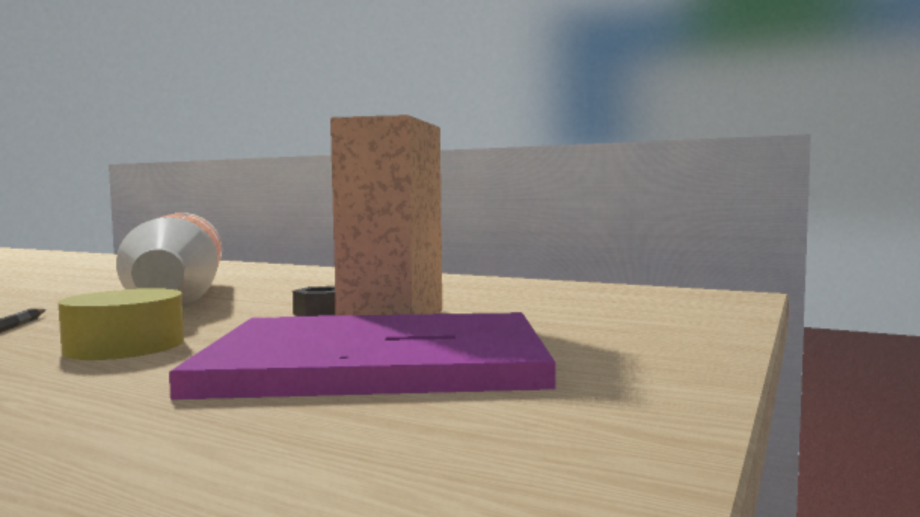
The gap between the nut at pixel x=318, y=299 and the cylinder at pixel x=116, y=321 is 7.7 centimeters.
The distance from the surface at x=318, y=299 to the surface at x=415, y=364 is 17.7 centimeters.
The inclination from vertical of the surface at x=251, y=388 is 0 degrees.
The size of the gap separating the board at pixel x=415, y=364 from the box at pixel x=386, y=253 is 0.5 centimeters.
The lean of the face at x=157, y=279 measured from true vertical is 0 degrees.
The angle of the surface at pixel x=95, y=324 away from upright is 0 degrees.
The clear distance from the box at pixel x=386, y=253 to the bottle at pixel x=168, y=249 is 10.6 centimeters.
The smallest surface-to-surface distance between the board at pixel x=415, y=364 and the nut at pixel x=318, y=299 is 5.2 centimeters.
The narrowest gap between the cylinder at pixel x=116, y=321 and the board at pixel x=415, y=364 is 3.4 centimeters.
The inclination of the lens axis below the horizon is 6 degrees.
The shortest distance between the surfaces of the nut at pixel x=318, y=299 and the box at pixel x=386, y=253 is 1.4 centimeters.
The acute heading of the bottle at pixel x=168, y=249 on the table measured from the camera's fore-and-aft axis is 18 degrees.
